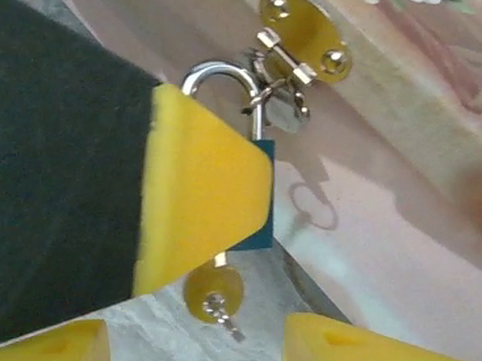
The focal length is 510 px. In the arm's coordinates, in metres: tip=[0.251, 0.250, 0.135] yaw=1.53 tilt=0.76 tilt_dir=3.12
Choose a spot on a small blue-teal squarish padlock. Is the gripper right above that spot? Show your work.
Small blue-teal squarish padlock: pixel (260, 240)
Going straight down, the gripper lands at: (201, 328)
Error right in the picture ≈ 0.014 m
Error up in the picture ≈ 0.020 m
Picture right, in the arm's axes = (cos(yaw), sin(yaw)) = (cos(1.53), sin(1.53)) = (0.041, 0.999)
Picture up, in the arm's axes = (-sin(yaw), cos(yaw)) = (-0.999, 0.041)
Move = error right × picture right + error up × picture up = 0.014 × (0.041, 0.999) + 0.020 × (-0.999, 0.041) = (-0.019, 0.015) m
Goal = tip + move = (0.251, 0.250) + (-0.019, 0.015) = (0.232, 0.265) m
Distance to move = √((-0.019)² + 0.015²) = 0.024 m
Lined up (within 0.02 m)? 0.024 ≥ 0.02, so no
